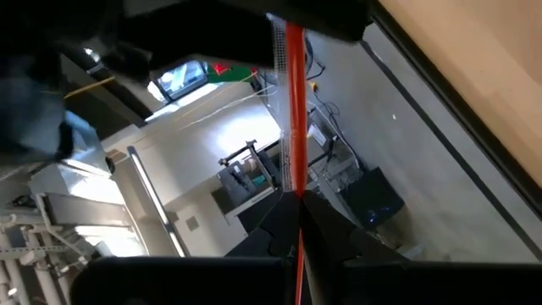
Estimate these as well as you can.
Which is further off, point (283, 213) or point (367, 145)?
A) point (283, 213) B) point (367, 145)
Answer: B
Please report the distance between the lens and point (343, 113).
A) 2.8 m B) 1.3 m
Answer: A
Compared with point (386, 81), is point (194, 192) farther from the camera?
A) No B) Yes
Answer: B
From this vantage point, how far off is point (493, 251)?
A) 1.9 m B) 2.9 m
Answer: A
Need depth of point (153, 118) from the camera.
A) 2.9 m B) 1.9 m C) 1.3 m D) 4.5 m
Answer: D
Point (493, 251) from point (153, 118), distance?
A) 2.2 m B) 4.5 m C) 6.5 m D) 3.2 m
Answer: B
